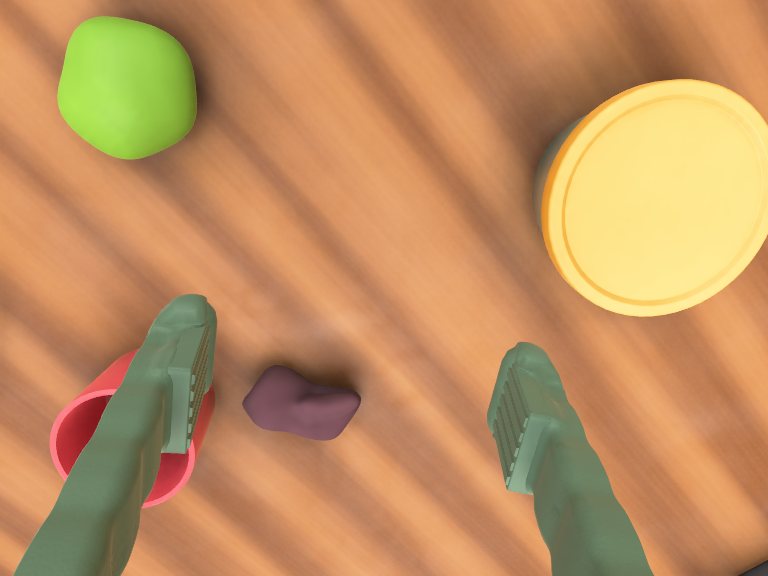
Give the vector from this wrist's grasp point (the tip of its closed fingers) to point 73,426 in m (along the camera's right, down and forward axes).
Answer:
(-0.131, 0.037, 0.067)

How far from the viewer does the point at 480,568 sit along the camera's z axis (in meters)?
0.328

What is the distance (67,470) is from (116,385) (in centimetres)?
4.7

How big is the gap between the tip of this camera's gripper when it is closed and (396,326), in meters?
0.102

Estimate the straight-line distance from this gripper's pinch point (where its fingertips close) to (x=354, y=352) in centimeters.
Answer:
10.4

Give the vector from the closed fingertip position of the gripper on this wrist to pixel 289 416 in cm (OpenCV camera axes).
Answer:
(-3.7, 3.6, 8.4)

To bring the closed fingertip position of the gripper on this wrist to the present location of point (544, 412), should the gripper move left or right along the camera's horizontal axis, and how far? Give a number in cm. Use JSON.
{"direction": "right", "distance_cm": 5.1}

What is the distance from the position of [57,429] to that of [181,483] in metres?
0.056

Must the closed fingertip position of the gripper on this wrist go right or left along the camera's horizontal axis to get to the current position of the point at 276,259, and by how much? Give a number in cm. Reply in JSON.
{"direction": "left", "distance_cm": 4.4}

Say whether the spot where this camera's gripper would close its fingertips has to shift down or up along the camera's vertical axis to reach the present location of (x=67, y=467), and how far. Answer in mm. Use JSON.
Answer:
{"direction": "down", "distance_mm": 53}

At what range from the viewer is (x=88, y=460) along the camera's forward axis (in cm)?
9.9

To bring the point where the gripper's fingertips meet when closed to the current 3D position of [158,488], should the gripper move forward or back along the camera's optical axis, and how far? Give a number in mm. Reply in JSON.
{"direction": "forward", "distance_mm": 73}

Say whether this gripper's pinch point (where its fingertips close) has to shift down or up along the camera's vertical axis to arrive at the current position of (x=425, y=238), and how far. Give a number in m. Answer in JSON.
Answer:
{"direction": "up", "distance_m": 0.049}

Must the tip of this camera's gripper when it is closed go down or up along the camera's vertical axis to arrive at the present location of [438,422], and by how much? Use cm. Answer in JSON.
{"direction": "down", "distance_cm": 4.8}

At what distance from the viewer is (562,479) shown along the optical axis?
12.3 cm

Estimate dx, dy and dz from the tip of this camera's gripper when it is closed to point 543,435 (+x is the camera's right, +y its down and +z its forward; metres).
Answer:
(0.050, 0.013, -0.034)

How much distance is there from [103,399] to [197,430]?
0.064m

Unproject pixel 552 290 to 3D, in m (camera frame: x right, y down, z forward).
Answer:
(0.086, 0.001, 0.274)

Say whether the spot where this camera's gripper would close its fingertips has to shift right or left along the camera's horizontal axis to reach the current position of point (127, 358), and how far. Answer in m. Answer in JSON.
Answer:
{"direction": "left", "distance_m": 0.113}

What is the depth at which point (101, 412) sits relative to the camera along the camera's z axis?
0.876 ft
